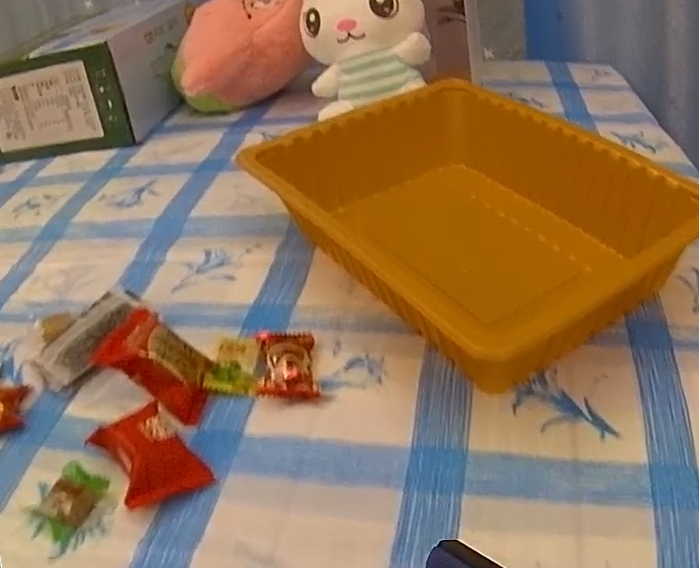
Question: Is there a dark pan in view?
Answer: No

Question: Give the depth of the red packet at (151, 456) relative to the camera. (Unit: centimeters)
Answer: 30.1 cm

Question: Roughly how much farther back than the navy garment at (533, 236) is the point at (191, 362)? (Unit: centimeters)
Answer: Navy garment not visible

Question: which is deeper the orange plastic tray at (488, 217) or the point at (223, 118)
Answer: The point at (223, 118)

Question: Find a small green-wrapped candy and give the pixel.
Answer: (69, 502)

